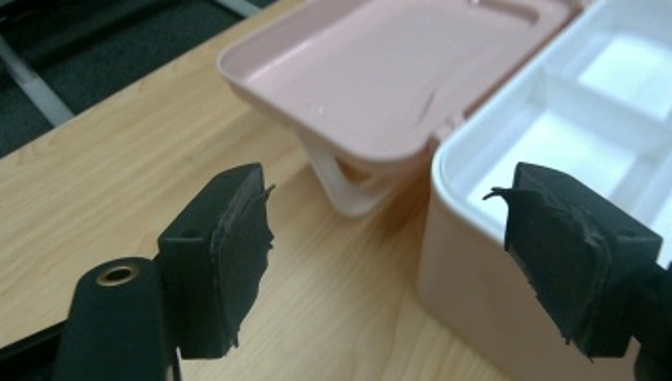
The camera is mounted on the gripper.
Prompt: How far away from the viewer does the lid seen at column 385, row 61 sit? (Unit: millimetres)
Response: 289 mm

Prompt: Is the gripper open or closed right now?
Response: Open

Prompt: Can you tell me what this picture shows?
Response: Two dark gripper fingers reach over a wooden surface toward an open pink box with a white divided insert.

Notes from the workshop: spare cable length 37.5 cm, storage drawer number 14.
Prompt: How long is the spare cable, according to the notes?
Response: 37.5 cm

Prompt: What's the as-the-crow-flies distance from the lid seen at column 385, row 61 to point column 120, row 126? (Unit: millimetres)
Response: 260 mm

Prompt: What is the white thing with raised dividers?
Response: A compartment tray inside a box

